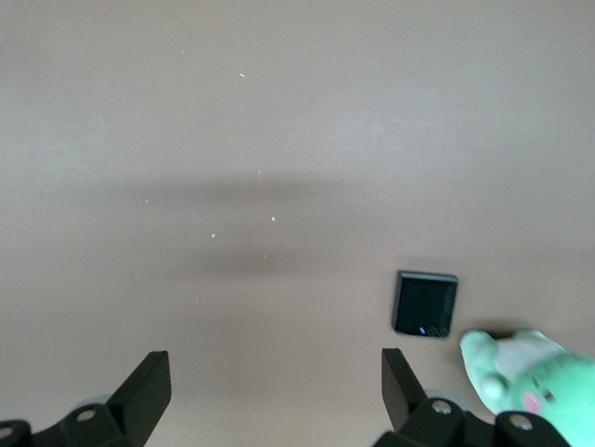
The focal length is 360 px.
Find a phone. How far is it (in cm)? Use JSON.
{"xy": [425, 304], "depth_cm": 45.3}
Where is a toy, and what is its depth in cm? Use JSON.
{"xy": [539, 378], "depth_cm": 32.8}
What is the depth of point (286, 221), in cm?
45.8
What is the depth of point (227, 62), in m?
0.43
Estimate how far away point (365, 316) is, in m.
0.47
